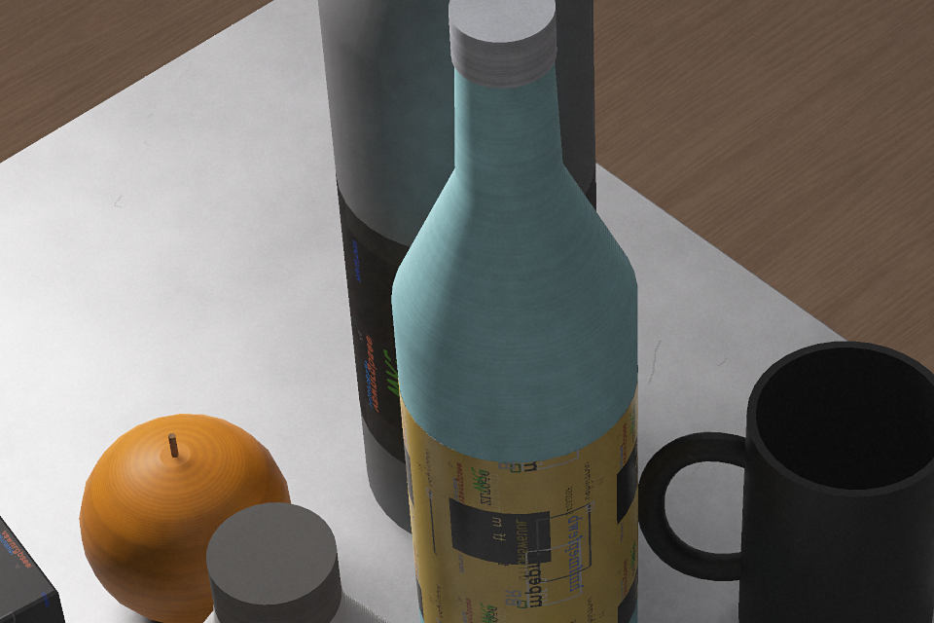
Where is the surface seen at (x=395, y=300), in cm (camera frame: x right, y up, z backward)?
(-2.2, 0.3, -88.4)

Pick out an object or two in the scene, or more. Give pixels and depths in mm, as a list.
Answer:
- mug (808, 526): 943 mm

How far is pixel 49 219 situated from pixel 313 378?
0.15 metres

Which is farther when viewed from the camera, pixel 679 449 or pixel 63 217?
pixel 63 217

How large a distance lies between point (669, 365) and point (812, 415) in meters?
0.13

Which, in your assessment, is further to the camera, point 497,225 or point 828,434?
point 828,434

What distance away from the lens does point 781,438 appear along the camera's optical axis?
99.5cm

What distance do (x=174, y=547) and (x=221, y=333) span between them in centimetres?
16.4

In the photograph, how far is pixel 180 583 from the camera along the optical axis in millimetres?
996

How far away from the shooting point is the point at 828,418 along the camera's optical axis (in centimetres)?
99.8

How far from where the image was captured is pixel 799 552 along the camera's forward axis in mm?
956

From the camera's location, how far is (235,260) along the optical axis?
1166 millimetres

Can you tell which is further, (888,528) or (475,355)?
(888,528)

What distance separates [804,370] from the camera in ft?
3.20

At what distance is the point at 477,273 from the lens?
850 mm

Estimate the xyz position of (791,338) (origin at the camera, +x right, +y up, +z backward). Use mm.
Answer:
(126, -10, -1123)

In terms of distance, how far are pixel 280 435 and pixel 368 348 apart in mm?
106

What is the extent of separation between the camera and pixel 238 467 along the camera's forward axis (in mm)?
1005
